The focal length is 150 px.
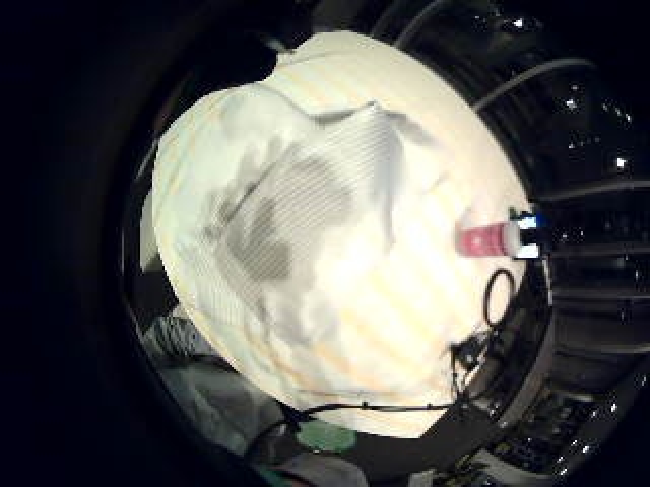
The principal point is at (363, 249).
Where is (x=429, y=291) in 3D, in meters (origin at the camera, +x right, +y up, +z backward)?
(0.111, -0.072, -0.242)

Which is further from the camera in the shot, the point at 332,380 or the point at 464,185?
the point at 464,185

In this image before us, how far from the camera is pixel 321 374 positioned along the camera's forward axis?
0.605ft

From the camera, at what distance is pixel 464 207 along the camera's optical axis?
275 mm

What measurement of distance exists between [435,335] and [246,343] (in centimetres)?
30.7

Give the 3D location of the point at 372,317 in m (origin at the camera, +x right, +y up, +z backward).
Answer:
(0.013, -0.101, -0.214)

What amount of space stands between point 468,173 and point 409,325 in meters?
0.35

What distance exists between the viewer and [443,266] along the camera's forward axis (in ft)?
0.83

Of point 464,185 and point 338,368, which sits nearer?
point 338,368

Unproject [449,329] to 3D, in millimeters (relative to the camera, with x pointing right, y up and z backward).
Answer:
(168, -158, -251)

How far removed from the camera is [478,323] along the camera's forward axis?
272 mm

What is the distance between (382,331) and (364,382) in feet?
0.33

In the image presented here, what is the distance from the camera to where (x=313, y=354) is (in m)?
0.18

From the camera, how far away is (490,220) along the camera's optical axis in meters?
0.29

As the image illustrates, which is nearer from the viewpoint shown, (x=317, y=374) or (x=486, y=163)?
(x=317, y=374)

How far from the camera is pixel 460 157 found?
0.28m

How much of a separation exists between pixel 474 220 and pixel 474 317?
0.21 metres

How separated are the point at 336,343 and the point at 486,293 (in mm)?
329

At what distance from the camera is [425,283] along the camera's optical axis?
240mm

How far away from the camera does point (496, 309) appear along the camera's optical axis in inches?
11.55

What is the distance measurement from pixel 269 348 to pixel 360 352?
0.437 ft
